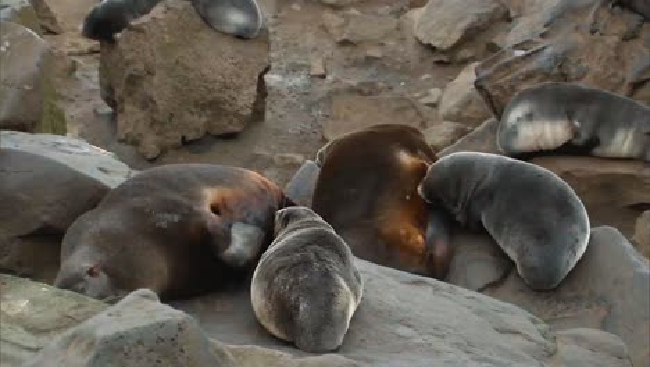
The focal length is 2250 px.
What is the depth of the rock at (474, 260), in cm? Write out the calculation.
Edges: (451, 254), (513, 265)
Actual size ≈ 30.0 cm
Size in the image = √((513 − 451)² + (265 − 254)²) = 63 px
Distance from the camera = focal length × actual size / size in the image = 2250 × 30.0 / 63 = 1071.4 cm
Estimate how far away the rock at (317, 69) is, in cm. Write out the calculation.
Edges: (320, 57), (320, 78)
Actual size ≈ 20.1 cm
Size in the image = 78 − 57 = 21 px
Distance from the camera = focal length × actual size / size in the image = 2250 × 20.1 / 21 = 2153.6 cm
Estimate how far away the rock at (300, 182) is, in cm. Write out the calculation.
Edges: (308, 159), (297, 204)
Actual size ≈ 26.6 cm
Size in the image = √((308 − 297)² + (204 − 159)²) = 46 px
Distance from the camera = focal length × actual size / size in the image = 2250 × 26.6 / 46 = 1301.1 cm
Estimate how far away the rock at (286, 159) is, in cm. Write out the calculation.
Edges: (272, 159), (304, 159)
Actual size ≈ 25.6 cm
Size in the image = 304 − 272 = 32 px
Distance from the camera = focal length × actual size / size in the image = 2250 × 25.6 / 32 = 1800.0 cm
